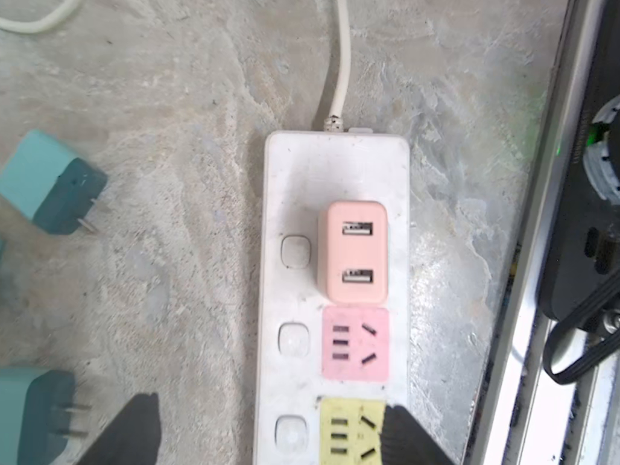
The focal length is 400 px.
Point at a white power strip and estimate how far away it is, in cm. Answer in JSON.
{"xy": [338, 165], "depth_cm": 21.7}
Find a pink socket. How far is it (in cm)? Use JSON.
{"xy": [355, 344], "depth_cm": 20.6}
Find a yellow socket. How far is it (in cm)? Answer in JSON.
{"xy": [350, 435], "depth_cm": 20.1}
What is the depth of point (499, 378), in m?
0.23
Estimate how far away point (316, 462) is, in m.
0.20
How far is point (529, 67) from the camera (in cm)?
25.3
